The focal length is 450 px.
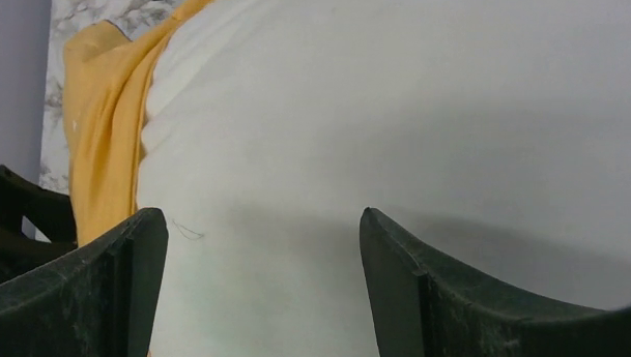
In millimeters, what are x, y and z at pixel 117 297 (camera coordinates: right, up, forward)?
(-45, -27, 100)

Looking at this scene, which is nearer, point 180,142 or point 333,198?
point 333,198

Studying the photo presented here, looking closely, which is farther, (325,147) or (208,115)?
(208,115)

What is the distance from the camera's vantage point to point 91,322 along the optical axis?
86 mm

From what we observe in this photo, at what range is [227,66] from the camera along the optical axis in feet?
0.767

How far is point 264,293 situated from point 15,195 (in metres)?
0.296

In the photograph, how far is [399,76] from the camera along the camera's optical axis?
185mm

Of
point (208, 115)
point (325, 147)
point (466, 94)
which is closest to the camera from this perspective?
point (466, 94)

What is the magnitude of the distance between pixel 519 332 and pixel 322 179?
139mm

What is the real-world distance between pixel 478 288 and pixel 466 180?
9.3 centimetres

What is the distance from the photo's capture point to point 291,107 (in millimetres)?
203

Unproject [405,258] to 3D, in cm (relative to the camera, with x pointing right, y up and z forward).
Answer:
(1.9, -1.7, 9.8)

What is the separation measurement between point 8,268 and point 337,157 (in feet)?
0.944

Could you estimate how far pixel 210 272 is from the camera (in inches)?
8.59

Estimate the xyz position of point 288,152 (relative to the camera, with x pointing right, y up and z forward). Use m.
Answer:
(-0.012, 0.011, 0.192)

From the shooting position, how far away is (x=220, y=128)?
0.725 feet

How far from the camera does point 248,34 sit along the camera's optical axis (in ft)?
0.772

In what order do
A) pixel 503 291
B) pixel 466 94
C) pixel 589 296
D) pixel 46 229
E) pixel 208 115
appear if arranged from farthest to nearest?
pixel 46 229, pixel 208 115, pixel 466 94, pixel 589 296, pixel 503 291

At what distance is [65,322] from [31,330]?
0.010m

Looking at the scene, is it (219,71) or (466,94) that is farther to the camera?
(219,71)

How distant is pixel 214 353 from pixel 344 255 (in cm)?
9.4

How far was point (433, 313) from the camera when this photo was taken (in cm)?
8.0

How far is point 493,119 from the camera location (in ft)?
0.548
